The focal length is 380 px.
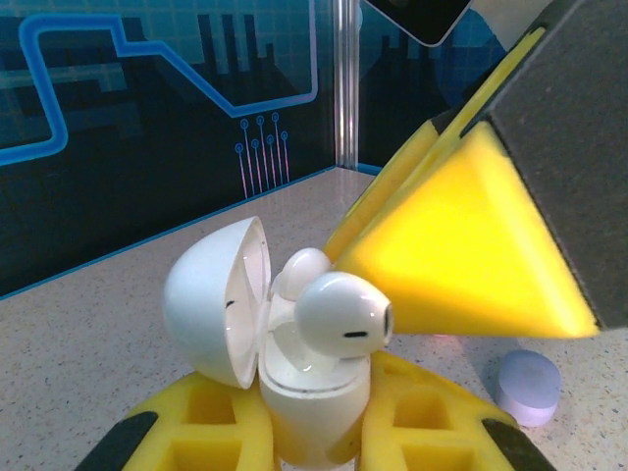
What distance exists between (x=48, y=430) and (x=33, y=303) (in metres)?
0.202

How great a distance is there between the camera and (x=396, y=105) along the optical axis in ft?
2.532

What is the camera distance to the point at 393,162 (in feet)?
0.396

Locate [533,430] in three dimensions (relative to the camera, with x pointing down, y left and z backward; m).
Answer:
(0.139, -0.157, -0.270)

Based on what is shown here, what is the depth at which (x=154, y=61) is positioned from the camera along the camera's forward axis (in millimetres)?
535

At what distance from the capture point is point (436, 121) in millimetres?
122

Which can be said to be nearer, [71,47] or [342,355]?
[342,355]

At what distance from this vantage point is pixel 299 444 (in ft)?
0.207

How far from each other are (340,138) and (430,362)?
2.032 feet

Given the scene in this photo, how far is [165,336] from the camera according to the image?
0.376m

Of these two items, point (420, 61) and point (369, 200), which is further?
point (420, 61)

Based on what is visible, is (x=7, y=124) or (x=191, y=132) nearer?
(x=7, y=124)

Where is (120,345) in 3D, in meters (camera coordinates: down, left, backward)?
(0.107, 0.187, -0.366)

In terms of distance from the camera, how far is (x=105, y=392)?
1.038 ft

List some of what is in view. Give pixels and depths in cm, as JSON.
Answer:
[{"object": "white charging case", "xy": [309, 393], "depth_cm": 5.8}]

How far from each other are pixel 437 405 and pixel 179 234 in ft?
1.839

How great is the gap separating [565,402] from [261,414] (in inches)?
12.60

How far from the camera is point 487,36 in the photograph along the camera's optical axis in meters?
0.617
